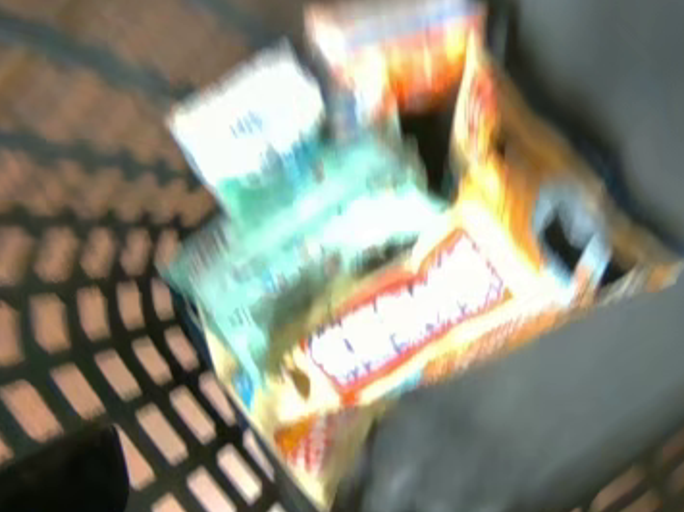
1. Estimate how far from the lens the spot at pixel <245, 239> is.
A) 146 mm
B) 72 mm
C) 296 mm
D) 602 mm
C
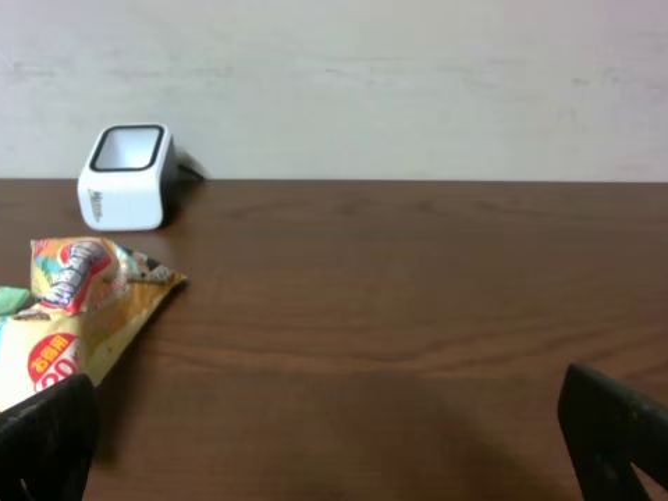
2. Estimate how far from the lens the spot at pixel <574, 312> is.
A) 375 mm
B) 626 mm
A
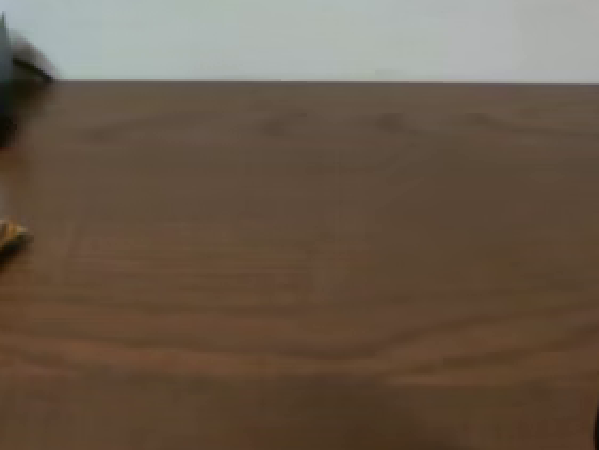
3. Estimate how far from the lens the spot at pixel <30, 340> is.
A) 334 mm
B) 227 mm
A
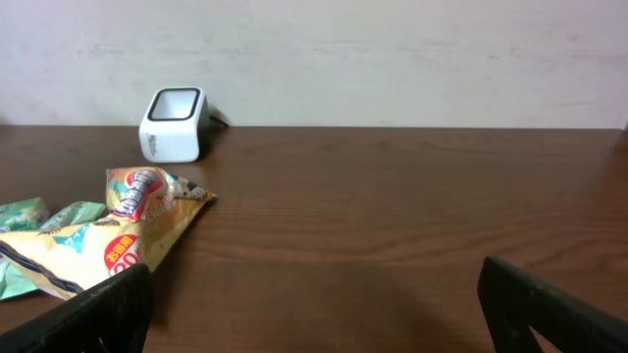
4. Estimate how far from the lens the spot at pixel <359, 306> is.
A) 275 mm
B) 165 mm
A
